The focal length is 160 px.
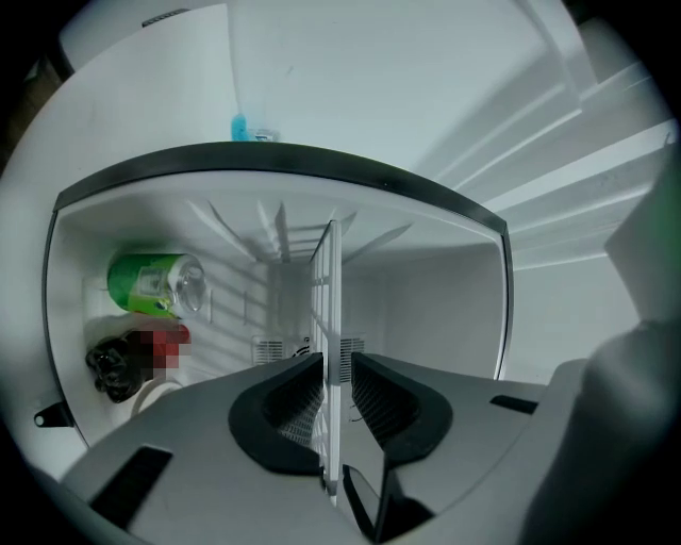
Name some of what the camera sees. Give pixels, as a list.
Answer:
- green can (152, 282)
- shelf (331, 320)

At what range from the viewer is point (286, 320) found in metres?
0.265

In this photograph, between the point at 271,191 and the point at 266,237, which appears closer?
the point at 271,191

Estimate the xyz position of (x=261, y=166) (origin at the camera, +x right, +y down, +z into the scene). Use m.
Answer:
(-0.036, -0.050, 0.062)

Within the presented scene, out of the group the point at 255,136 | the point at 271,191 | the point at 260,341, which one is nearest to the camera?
the point at 271,191

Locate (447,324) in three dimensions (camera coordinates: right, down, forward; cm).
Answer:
(13.1, 6.2, 16.9)

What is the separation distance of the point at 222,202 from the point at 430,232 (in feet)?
0.509

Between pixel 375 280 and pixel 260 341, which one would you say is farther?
pixel 375 280

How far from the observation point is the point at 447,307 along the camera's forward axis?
17.2 centimetres

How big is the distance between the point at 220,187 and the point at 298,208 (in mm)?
50

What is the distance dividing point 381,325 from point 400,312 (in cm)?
6.3

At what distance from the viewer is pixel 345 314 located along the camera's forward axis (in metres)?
0.293

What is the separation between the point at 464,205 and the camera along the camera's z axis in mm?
96

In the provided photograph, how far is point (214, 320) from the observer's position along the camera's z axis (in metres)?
0.230

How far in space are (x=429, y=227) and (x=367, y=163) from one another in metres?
0.063

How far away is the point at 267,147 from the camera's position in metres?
0.063

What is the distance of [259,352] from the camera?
0.248 meters

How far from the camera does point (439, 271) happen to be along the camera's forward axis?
18.4 cm
